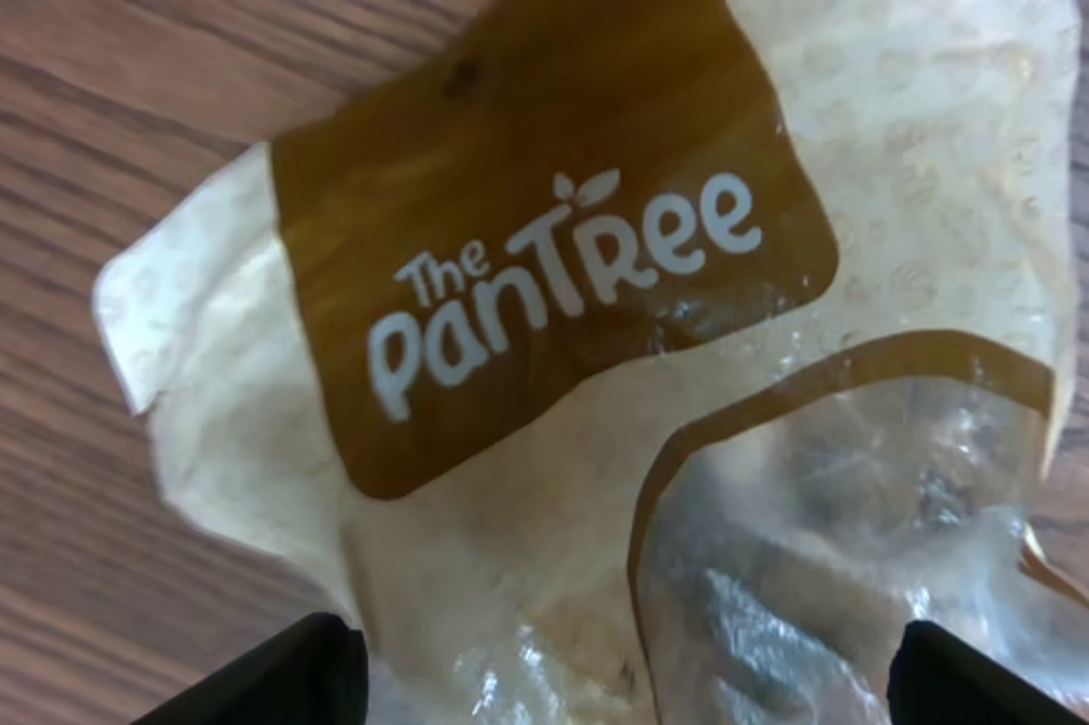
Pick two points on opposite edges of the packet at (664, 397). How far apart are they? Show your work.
Real span: about 14.8 cm
Edge pixels: (129, 397), (1070, 397)
Span in the image = 1070 - 129 = 941 px
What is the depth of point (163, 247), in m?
0.12
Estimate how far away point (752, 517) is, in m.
0.10
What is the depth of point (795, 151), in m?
0.09
